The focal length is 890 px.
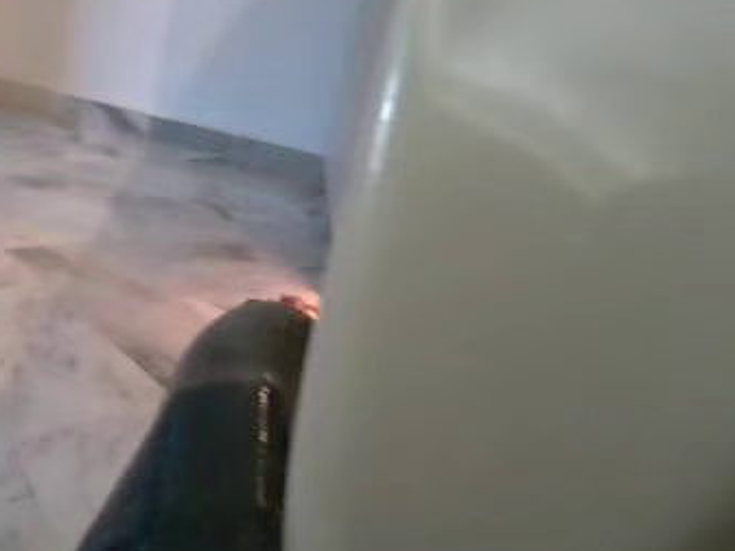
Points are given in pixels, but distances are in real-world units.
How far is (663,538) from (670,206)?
0.023 m

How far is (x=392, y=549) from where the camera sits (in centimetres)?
6.5

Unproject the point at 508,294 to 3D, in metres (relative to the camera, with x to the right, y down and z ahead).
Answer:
(0.009, 0.001, 0.058)

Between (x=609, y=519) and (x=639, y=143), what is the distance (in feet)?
0.082

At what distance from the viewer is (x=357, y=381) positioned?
6.3 centimetres

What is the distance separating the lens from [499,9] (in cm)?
5.9

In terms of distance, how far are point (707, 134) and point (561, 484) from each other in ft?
0.079

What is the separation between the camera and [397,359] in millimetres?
61

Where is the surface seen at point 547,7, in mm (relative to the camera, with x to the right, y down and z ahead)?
(11, -16, 57)

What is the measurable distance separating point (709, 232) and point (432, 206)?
0.017 metres

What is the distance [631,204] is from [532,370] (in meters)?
0.012

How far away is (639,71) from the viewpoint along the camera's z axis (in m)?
0.055

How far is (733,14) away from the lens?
5.4cm

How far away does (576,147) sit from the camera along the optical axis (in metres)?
0.055

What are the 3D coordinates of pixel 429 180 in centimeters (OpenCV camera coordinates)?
(0.4, -0.6, 5.9)

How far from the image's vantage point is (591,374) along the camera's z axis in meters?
0.058

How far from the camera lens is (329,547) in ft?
0.221
